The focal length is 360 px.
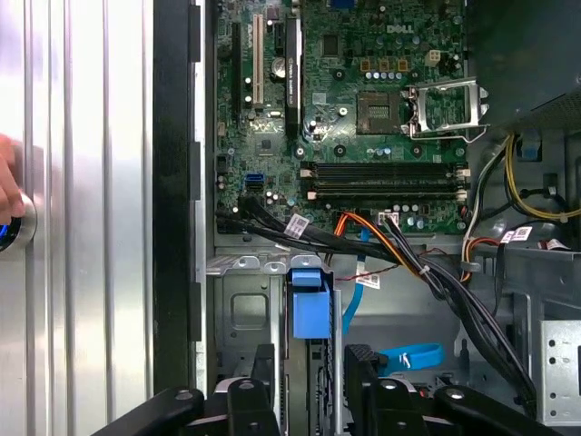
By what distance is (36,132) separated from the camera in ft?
1.190

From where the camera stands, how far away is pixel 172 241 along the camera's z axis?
7.43 inches

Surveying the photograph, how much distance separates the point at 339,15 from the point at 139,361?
399 mm

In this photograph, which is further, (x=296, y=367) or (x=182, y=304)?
(x=296, y=367)

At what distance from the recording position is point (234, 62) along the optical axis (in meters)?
0.345

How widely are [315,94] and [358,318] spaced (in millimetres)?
227

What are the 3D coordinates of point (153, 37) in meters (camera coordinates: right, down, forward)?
(-0.071, -0.098, 0.189)

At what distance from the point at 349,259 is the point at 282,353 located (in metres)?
0.168

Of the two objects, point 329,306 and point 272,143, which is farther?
point 272,143

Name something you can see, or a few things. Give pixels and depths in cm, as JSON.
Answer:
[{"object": "table", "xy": [91, 226], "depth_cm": 36.4}, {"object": "disk", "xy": [308, 307], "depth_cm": 20.7}]

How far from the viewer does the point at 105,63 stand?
1.197ft

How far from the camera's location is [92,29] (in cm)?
36.4

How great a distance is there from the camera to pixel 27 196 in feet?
1.169

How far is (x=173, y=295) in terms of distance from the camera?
0.188m

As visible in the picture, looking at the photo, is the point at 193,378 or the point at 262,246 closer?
the point at 193,378

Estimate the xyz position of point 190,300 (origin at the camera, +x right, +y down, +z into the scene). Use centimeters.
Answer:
(-5.3, 4.2, 19.3)

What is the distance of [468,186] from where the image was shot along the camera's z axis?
334 mm

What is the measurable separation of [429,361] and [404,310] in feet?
0.605
